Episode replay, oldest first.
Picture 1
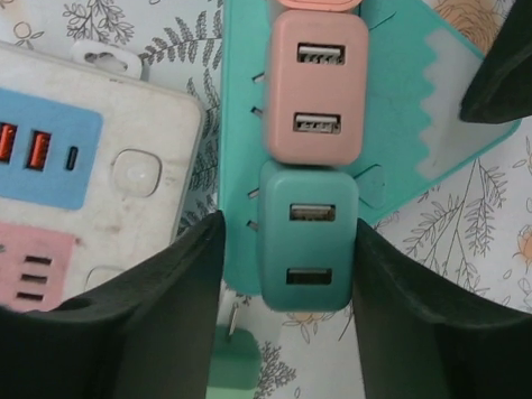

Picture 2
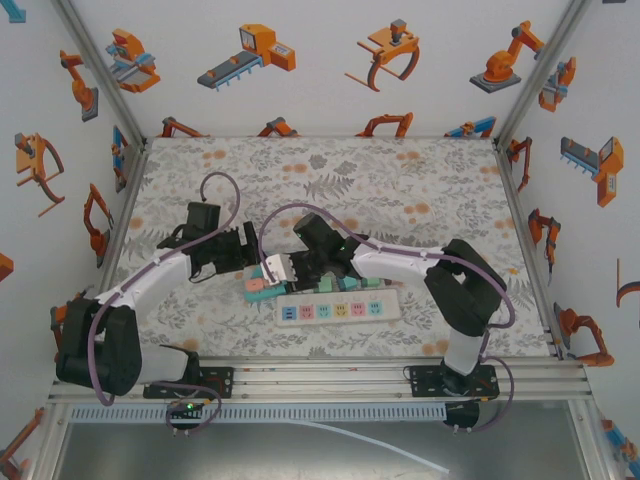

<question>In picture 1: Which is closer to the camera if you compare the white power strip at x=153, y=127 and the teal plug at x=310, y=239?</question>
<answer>the teal plug</answer>
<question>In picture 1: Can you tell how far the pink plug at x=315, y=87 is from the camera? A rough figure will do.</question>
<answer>5 inches</answer>
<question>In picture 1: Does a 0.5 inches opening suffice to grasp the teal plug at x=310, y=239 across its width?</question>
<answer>no</answer>
